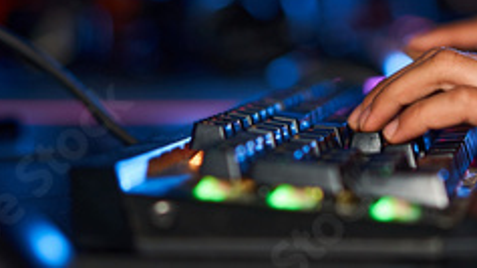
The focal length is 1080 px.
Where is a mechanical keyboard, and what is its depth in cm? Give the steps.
Location: (302, 186)
Endpoints: (121, 182), (471, 190)
Size in the image = √((471 - 121)² + (190 - 182)²) = 350 px
Physical size ≈ 14.5 cm
Depth = focal length × physical size / size in the image = 1080 × 14.5 / 350 = 44.7 cm
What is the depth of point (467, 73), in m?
0.556
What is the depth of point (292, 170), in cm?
45.5
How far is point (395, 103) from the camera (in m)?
0.561
